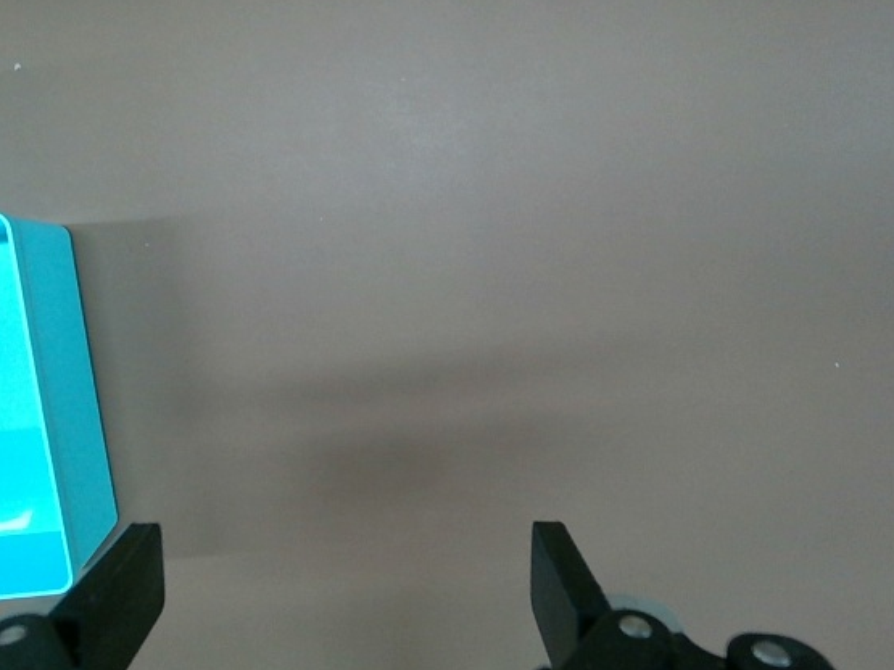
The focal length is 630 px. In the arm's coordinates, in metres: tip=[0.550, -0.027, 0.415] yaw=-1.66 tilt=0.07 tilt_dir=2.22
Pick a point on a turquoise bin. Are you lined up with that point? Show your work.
Turquoise bin: pixel (49, 371)
Where the gripper would land: (402, 300)
Error right in the picture ~ -0.293 m
Error up in the picture ~ -0.042 m
Picture right, in the arm's axes = (cos(yaw), sin(yaw)) = (cos(-1.66), sin(-1.66)) = (-0.089, -0.996)
Picture up, in the arm's axes = (-sin(yaw), cos(yaw)) = (0.996, -0.089)
Move = error right * picture right + error up * picture up = -0.293 * (-0.089, -0.996) + (-0.042) * (0.996, -0.089) = (-0.016, 0.296) m
Goal = tip + move = (0.550, -0.027) + (-0.016, 0.296) = (0.534, 0.269) m
Distance to move = sqrt((-0.016)**2 + 0.296**2) = 0.296 m
Lined up (within 0.02 m)? 0.296 >= 0.02, so no
